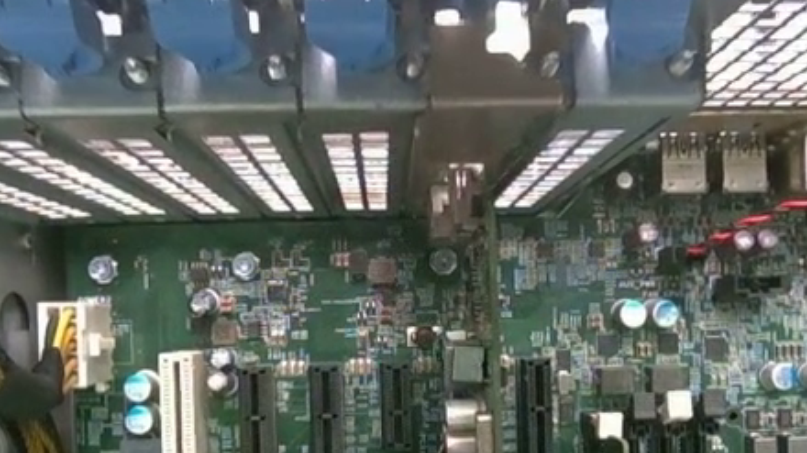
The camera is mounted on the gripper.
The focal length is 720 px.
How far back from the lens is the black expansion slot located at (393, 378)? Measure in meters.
0.207m
